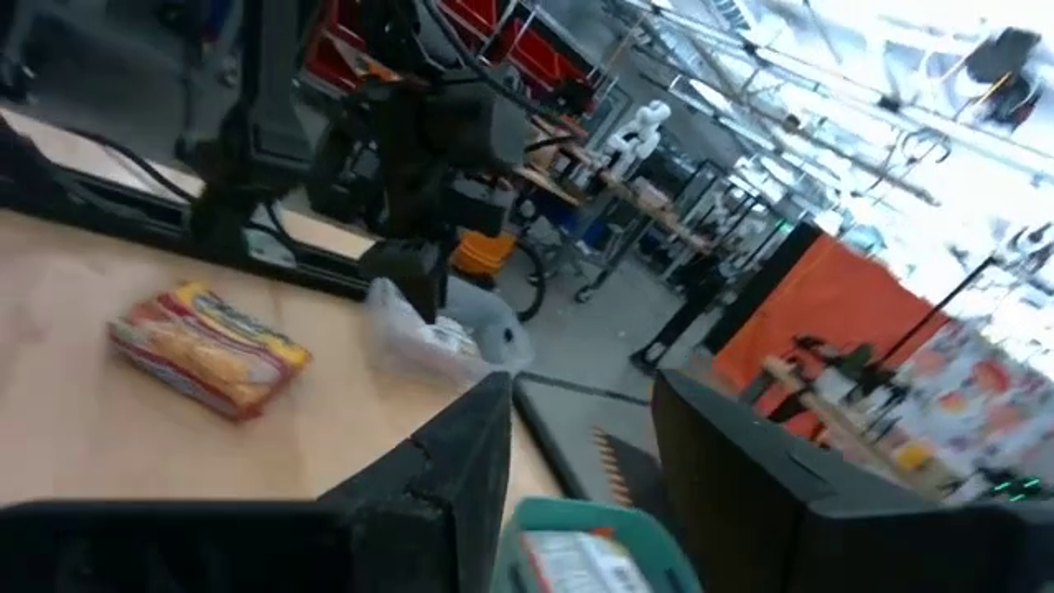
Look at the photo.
distance camera the orange-yellow Maruchan packet
I need it in inches. Format: JSON
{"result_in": 16.2}
Does the orange-yellow Maruchan packet fit in 12 inches of space side to side? Format: JSON
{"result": true}
